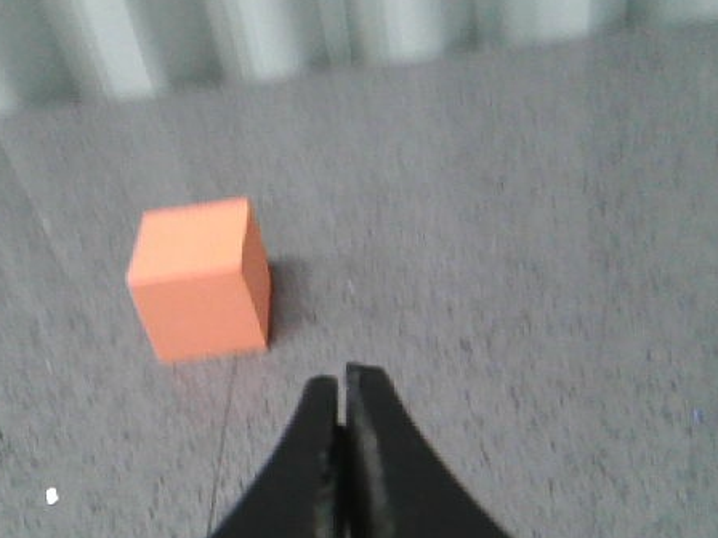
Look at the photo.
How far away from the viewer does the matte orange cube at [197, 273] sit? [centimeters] Around 40.1cm.
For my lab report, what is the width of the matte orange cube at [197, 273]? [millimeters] Around 79mm.
